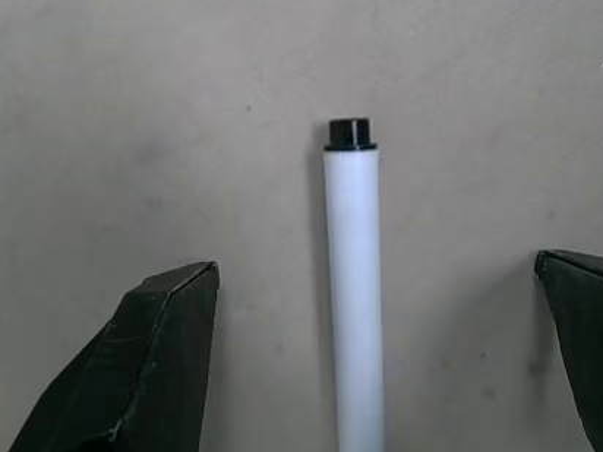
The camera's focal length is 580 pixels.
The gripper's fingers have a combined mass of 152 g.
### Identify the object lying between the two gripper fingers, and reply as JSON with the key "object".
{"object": "marker pen"}

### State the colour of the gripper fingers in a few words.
Black or very dark green.

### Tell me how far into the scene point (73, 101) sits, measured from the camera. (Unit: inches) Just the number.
4.5

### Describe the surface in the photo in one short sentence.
It is a plain, smooth grey surface with a few small dark specks.

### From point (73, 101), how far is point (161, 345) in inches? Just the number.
2.5

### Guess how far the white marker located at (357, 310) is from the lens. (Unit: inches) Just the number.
4.2

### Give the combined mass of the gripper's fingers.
152 g

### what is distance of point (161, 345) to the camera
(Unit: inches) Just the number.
2.9

